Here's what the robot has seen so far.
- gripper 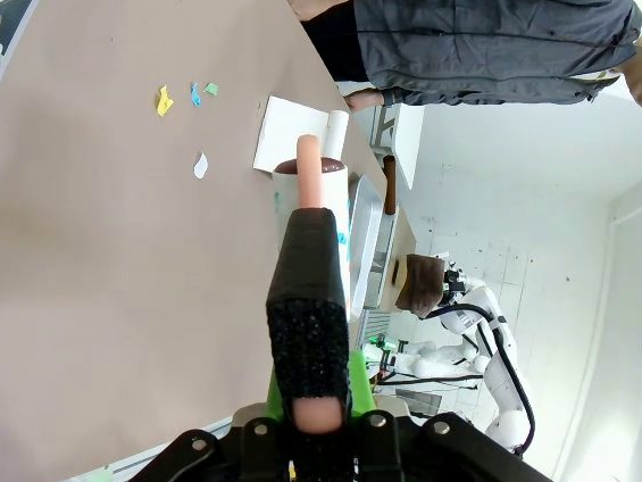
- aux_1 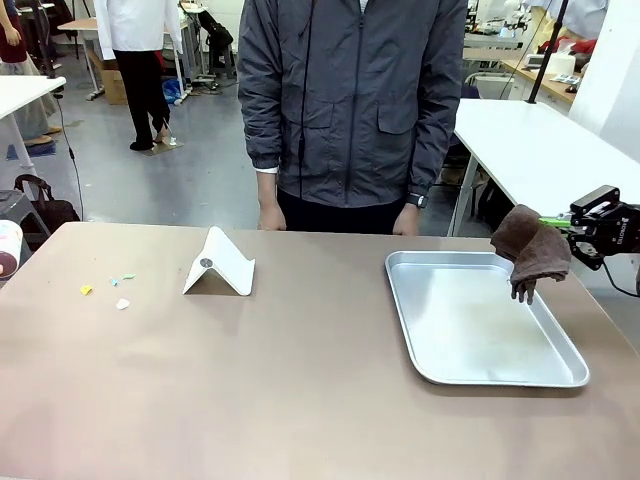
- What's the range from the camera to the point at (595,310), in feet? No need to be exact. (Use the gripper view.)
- Approximately 11 feet.
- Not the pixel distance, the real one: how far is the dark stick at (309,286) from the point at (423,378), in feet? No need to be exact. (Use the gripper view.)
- Approximately 8 feet.
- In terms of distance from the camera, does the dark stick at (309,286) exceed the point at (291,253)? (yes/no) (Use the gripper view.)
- No.
